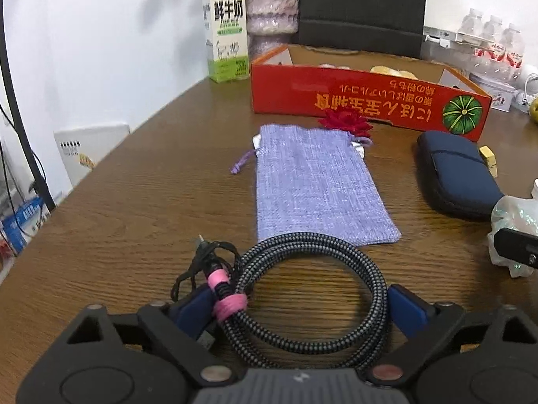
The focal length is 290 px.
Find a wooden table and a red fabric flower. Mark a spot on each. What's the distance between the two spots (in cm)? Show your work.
Wooden table: at (128, 210), depth: about 21.7 cm
Red fabric flower: at (346, 120), depth: about 29.8 cm
Difference in the image plane: about 21.8 cm
Depth difference = 29.8 - 21.7 = 8.1 cm
Total distance = sqrt(difference in the image plane^2 + depth difference^2) = sqrt(21.8^2 + 8.1^2) = 23.3 cm
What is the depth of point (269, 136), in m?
0.26
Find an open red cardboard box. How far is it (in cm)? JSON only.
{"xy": [363, 100], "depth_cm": 34.2}
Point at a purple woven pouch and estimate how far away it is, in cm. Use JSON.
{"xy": [316, 182], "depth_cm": 21.9}
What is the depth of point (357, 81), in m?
0.33
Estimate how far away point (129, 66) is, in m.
0.65
